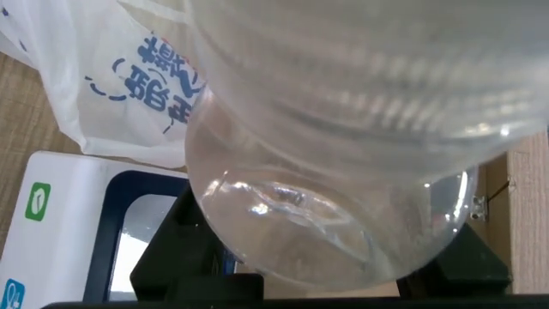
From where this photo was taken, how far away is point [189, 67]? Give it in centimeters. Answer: It's roughly 24.1 cm from the lens.
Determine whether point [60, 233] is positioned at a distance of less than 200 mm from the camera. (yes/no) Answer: yes
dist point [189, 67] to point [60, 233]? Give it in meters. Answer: Roughly 0.159 m.
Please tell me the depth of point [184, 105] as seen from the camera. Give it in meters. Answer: Around 0.237 m.
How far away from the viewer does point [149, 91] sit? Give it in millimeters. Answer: It's 211 mm away.
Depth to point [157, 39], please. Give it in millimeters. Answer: Depth: 216 mm.
